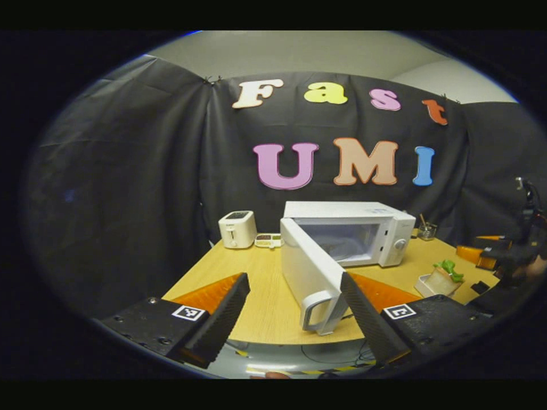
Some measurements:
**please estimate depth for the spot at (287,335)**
10.9 inches

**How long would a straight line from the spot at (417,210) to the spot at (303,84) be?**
38.3 inches

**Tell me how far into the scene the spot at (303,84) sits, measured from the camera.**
28.7 inches

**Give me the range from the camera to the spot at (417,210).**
29.6 inches

